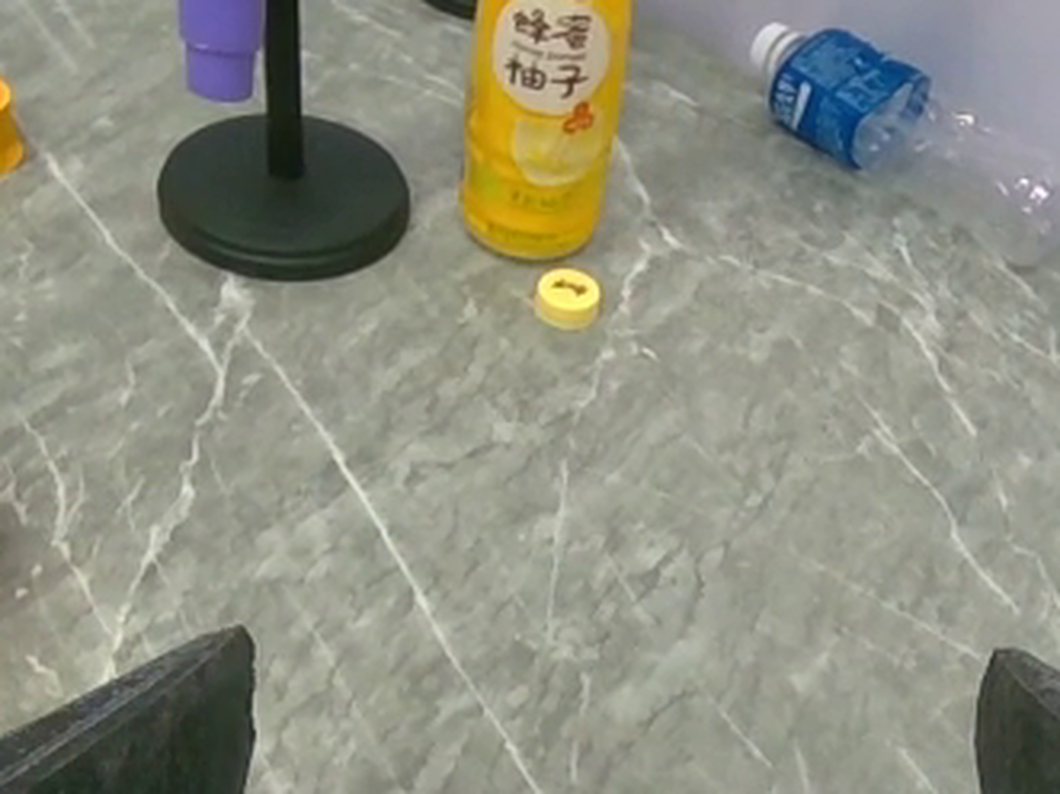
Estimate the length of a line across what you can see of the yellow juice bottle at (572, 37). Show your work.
Actual span: about 6.2 cm
Edge pixels: (479, 26), (625, 44)
Span in pixels = sqrt((625 - 479)^2 + (44 - 26)^2) = 147 px
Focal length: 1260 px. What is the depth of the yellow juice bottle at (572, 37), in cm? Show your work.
Depth = focal length * actual span / span in pixels = 1260 * 6.2 / 147 = 53.1 cm
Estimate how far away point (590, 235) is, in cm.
63.0
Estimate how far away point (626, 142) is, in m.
0.693
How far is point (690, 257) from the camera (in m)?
0.634
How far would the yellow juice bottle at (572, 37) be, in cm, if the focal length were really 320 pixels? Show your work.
Depth = focal length * actual span / span in pixels = 320 * 6.2 / 147 = 13.5 cm
